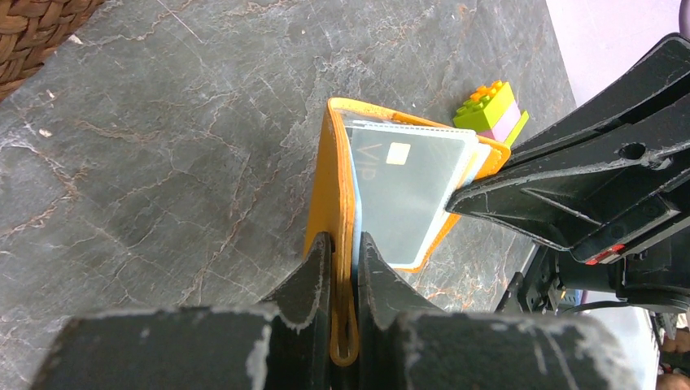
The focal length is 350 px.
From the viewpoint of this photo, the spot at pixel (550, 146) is 16.8 cm away.
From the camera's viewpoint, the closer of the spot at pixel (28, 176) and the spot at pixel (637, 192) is the spot at pixel (28, 176).
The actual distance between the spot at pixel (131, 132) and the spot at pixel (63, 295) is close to 7.2 cm.
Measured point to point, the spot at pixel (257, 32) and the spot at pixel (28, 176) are 13.0 cm apart.
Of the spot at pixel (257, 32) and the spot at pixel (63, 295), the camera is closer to the spot at pixel (63, 295).
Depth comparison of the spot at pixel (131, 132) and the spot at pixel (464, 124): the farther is the spot at pixel (464, 124).
